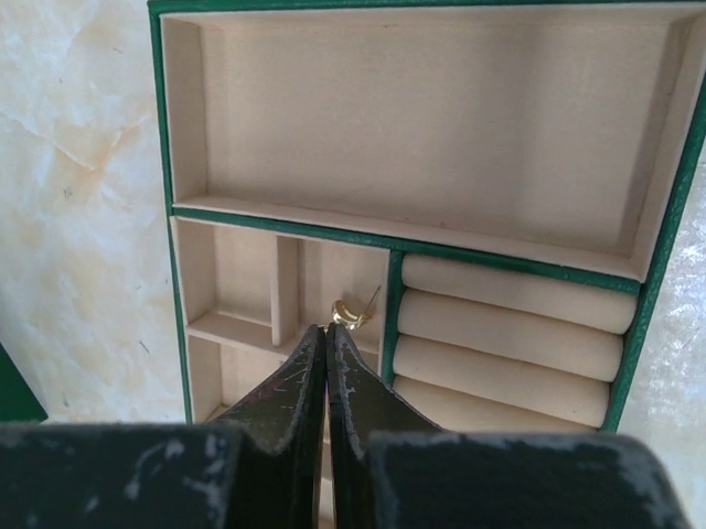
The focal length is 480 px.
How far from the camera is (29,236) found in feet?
0.802

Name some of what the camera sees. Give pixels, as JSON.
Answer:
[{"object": "small gold earring", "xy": [349, 314]}]

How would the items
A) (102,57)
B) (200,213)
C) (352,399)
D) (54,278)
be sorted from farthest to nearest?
(54,278)
(102,57)
(200,213)
(352,399)

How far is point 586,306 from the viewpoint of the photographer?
0.423ft

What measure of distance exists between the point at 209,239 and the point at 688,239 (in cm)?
16.1

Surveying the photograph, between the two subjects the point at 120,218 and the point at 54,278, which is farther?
the point at 54,278

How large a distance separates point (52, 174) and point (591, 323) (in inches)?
9.29

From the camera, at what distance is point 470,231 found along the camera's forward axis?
15.3cm

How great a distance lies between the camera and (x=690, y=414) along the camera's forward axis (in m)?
0.146

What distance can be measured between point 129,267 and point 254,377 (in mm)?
80

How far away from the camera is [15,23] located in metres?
0.203

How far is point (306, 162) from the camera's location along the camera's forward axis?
6.65 inches

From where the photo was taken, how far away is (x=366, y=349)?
0.175 m

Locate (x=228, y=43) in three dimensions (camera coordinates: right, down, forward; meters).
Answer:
(-0.044, -0.078, 0.166)

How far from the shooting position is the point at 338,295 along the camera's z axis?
18.0 cm

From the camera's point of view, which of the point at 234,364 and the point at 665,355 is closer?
the point at 665,355

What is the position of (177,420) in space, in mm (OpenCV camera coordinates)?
(-91, 81, 243)

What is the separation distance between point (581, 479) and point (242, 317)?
0.570ft
